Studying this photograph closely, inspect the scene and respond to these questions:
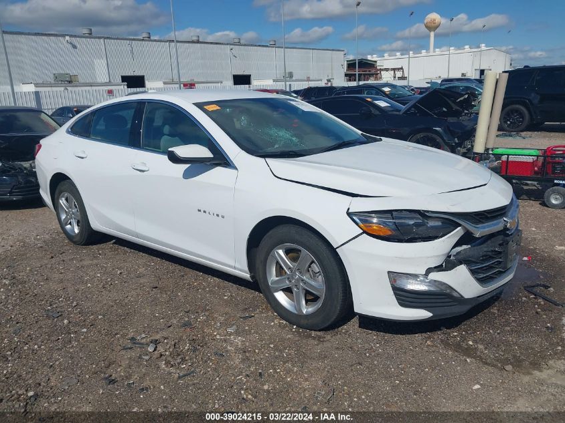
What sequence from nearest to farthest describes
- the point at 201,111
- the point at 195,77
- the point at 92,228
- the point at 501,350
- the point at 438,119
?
1. the point at 501,350
2. the point at 201,111
3. the point at 92,228
4. the point at 438,119
5. the point at 195,77

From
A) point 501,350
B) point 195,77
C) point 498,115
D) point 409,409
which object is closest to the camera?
point 409,409

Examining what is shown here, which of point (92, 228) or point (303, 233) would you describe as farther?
point (92, 228)

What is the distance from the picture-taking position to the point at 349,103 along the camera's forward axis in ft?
33.4

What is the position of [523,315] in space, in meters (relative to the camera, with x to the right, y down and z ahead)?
(1.80, 0.78, 3.57)

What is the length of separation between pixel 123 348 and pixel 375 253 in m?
1.84

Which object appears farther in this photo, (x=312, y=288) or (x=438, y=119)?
(x=438, y=119)

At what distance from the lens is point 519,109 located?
1361 centimetres

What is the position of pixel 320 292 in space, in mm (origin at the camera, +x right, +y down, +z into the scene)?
(258, 544, 3207)

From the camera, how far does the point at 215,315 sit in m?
3.71

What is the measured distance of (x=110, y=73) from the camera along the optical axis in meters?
41.0

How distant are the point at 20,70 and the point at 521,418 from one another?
41.1m

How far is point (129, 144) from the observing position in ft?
14.4

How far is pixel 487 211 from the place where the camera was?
305 cm

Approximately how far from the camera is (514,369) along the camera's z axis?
115 inches

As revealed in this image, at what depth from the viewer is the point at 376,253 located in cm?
287

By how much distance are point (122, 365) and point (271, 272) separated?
46.0 inches

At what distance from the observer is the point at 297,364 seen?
3031 mm

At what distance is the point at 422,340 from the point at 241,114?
2.29 m

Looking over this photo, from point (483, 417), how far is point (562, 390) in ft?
1.86

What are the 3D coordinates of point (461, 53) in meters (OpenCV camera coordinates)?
(29.76, -26.25, 79.40)

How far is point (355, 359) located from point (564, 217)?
173 inches

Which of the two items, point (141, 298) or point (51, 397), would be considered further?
point (141, 298)
